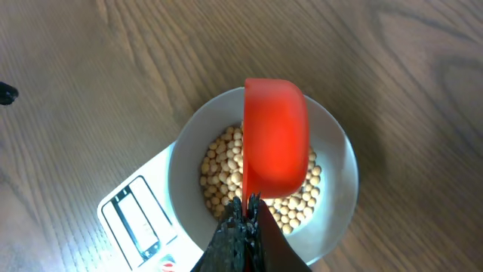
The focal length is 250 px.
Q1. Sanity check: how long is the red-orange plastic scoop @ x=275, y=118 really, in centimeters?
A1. 5.6 centimeters.

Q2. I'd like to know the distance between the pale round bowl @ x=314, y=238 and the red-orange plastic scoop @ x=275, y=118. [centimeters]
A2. 9.5 centimeters.

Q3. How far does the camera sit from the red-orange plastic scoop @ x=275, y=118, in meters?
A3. 0.108 meters.

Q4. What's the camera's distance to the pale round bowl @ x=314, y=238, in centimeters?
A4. 15.8 centimeters.

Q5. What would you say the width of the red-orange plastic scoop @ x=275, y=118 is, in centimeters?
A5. 2.9 centimeters.

